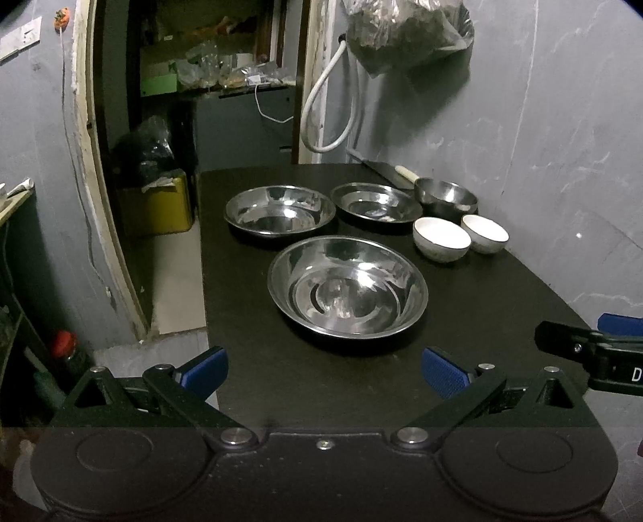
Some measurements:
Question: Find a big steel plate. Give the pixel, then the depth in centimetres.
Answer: (347, 285), 33.1 cm

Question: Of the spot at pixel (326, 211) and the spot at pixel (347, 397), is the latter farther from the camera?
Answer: No

